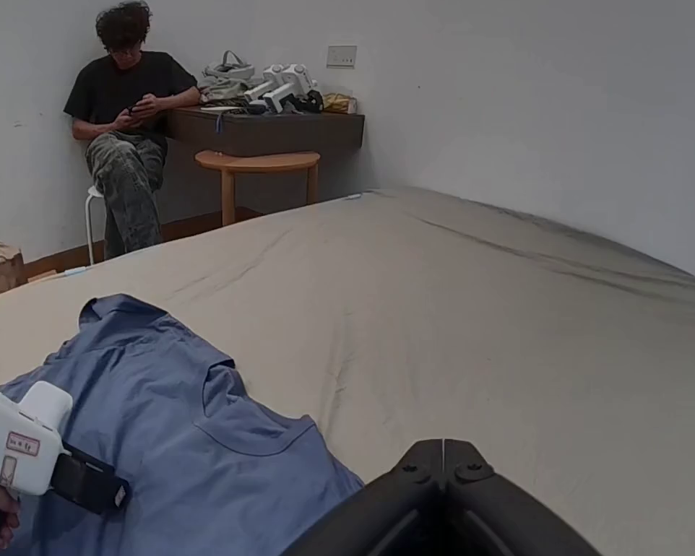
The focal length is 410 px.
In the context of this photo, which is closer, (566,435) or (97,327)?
(566,435)

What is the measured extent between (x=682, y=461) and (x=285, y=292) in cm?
69.7

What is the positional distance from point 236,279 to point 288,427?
414 mm

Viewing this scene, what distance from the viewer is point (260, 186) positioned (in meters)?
1.941

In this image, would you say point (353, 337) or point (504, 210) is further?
point (504, 210)

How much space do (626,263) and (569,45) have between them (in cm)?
70.0

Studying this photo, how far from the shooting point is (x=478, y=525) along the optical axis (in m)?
0.070

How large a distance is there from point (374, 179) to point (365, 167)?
0.232 ft

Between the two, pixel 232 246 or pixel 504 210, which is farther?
pixel 504 210

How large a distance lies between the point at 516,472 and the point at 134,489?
1.376 ft

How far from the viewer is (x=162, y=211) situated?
2.144 metres

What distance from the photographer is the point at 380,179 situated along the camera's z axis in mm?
1669

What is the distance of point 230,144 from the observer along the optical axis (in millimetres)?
1349

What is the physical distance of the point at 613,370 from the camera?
0.550 meters

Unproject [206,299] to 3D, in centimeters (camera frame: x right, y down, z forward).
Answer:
(-25.9, 3.8, 72.8)

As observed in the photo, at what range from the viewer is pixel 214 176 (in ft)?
7.508

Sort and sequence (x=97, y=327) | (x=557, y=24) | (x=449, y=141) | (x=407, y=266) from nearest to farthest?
(x=97, y=327) < (x=407, y=266) < (x=557, y=24) < (x=449, y=141)

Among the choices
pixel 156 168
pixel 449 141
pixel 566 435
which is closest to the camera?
pixel 566 435

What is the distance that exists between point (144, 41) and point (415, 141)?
1.443 m

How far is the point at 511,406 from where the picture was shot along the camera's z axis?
497 mm

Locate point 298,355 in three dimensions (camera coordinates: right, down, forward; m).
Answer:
(-0.075, 0.112, 0.596)

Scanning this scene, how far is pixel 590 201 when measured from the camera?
109.4 centimetres

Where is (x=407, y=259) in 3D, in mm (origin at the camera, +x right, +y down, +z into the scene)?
(134, -42, 924)
